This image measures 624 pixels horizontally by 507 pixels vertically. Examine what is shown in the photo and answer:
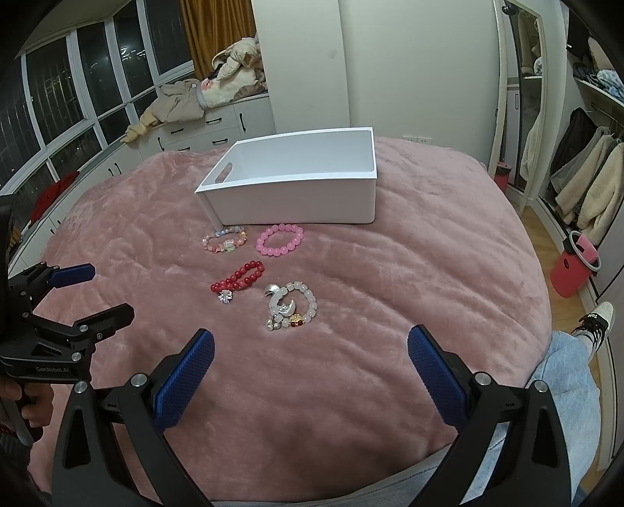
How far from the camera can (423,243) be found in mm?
323

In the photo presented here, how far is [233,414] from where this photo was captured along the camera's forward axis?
0.207m

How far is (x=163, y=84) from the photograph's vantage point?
1.562 meters

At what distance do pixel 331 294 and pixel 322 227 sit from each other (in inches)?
4.81

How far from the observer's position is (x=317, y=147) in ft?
1.424

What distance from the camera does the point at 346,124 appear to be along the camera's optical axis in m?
1.040

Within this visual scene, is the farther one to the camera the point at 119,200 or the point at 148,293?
the point at 119,200

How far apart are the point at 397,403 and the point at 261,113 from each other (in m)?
1.612

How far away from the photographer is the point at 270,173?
500mm

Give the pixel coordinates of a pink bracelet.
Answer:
[280,239]

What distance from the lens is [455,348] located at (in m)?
0.217

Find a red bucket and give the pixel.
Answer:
[577, 268]

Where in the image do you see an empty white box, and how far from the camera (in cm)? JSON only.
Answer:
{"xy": [296, 194], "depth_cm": 34.4}

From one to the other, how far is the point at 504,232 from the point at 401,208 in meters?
0.188

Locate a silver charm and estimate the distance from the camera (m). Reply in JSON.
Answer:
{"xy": [226, 297], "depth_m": 0.316}

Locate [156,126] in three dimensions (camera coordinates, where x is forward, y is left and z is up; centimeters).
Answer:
(137.0, 121.1, 104.1)

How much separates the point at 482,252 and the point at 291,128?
109.8 centimetres

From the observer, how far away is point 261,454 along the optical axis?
17.5 centimetres

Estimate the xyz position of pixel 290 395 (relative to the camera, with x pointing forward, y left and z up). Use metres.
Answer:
(0.217, 0.022, -0.140)

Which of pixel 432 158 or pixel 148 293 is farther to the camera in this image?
pixel 432 158

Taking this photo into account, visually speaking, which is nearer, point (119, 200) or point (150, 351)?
point (150, 351)
